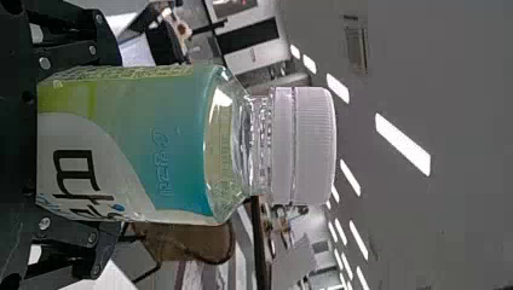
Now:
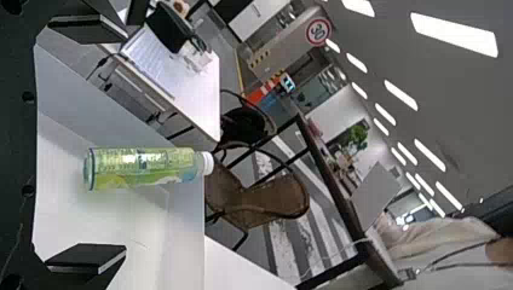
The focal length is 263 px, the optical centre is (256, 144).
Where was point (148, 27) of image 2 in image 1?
[145, 37]
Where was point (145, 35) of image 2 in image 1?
[140, 43]
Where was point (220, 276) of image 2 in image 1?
out of view
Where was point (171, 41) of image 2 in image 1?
[161, 59]
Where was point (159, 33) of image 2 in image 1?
[153, 47]
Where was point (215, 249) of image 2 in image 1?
[117, 280]
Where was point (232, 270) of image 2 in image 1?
out of view
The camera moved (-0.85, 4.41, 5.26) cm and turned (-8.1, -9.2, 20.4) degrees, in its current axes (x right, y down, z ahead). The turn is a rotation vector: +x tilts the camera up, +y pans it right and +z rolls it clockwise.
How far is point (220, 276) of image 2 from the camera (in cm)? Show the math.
Match in image 1: out of view, so can't triangulate
Depth by eye ~ 46.7 cm
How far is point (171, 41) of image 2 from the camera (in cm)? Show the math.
Match in image 1: (161, 59)
Lens distortion: small
Without the rotation = (161, 59) rotated by (8.1, 9.2, -20.4) degrees = (173, 54)
Parallax in y = 54 - 41 = 13 px
Pixels from centre = 54 - 144 = -90 px
Depth = (focal length * move down - pixels from centre * move ahead) / parallax = (263 * 4.41 - (-90) * 5.26) / 13 = (1159.83 - (-473.4)) / 13 = 1633.23 / 13 = 125.6 cm
